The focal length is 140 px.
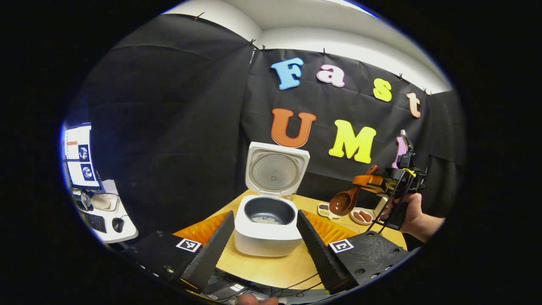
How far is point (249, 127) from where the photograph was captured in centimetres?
97.0

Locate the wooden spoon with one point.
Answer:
(344, 201)

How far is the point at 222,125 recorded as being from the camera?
2.778ft

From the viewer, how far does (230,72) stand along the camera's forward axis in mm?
755

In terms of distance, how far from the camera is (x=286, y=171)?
19.97 inches

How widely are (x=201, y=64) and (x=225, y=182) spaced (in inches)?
37.96

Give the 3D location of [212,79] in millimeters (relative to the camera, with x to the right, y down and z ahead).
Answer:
(-364, -529, 672)

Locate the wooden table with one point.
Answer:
[275, 264]

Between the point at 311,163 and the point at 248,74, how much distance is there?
91.4 cm

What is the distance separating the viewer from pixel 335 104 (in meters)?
0.79

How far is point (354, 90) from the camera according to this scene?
2.376 ft

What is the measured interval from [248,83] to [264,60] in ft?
0.95

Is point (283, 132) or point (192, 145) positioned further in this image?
point (283, 132)

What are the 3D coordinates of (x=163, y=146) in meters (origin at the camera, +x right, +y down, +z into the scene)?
(-0.569, -0.042, 0.550)

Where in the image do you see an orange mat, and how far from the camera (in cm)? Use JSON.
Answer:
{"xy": [203, 228], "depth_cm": 9.3}

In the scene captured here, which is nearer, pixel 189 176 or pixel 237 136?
pixel 189 176

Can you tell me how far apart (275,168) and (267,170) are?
0.104 ft

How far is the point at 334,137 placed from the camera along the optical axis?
0.82 m

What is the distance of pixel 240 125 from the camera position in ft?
3.23
